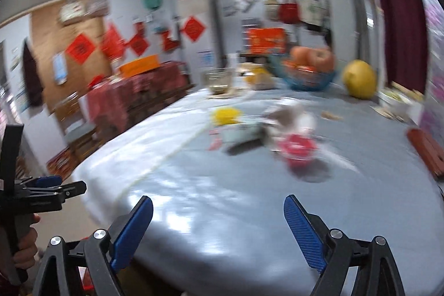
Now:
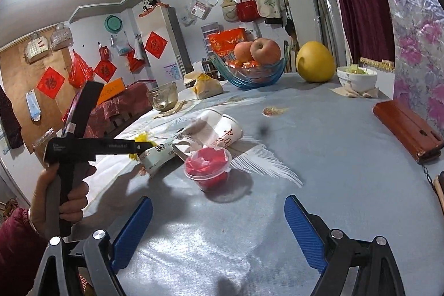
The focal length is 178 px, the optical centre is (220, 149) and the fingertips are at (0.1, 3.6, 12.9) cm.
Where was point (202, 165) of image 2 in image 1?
[297, 148]
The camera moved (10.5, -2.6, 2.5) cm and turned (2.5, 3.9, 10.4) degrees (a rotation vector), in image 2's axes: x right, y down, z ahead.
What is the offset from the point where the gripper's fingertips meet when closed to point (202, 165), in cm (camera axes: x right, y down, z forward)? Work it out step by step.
Same point in image 1: (297, 148)
Lens distortion: too large to triangulate
Depth by eye ≈ 19.8 cm
Right of the camera = (x - centre x) * depth / focal length = (202 - 220) * 19.8 / 178 = -2.0 cm
Down from the camera = (y - centre y) * depth / focal length = (165 - 149) * 19.8 / 178 = 1.8 cm
Offset = (right, down, depth) - fingertips = (-2.0, 1.8, 19.8) - (0.1, 3.6, 12.9) = (-2.1, -1.8, 6.9) cm
Is that point where the fingertips would close? no
